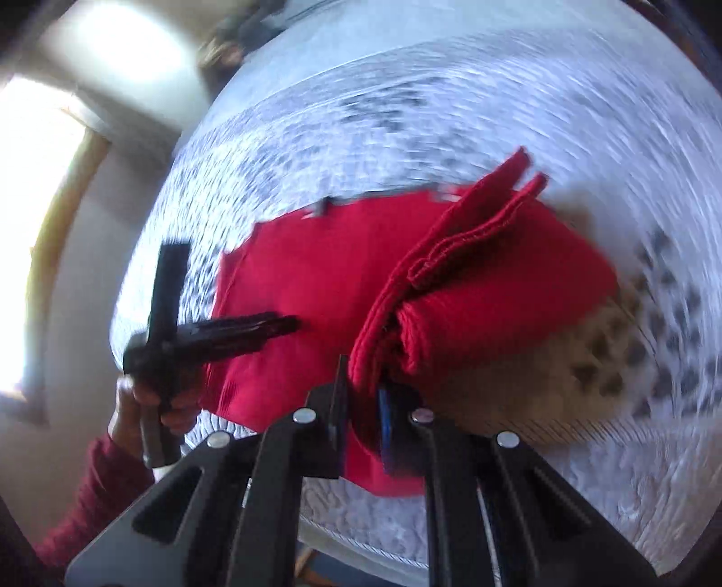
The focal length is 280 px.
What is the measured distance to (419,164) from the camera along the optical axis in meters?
0.30

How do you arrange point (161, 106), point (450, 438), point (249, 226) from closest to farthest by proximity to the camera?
point (450, 438), point (249, 226), point (161, 106)

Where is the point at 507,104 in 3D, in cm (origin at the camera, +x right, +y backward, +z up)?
(18.6, -25.3, 24.5)

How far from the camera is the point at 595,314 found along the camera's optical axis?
0.513 feet

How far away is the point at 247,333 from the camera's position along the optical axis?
0.703 ft

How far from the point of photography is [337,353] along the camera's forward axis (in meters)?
0.26

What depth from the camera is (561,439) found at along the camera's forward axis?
14.8 cm

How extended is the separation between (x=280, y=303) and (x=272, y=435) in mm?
249

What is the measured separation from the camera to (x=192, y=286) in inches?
17.20

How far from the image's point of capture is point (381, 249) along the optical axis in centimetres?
27.2

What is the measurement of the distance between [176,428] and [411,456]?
24.1cm

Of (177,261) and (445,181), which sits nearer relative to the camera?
(177,261)

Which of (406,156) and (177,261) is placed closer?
(177,261)

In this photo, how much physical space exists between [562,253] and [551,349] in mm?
72

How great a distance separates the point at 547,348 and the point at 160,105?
6.405 feet

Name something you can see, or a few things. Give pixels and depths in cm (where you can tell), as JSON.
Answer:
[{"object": "bedspread", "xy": [451, 113], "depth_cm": 29.9}, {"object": "dark red sleeve", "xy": [90, 497]}, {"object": "bright window", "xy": [32, 217]}]

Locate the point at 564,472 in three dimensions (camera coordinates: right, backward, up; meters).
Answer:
(0.156, -0.137, -0.136)

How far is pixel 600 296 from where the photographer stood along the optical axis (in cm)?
14.5
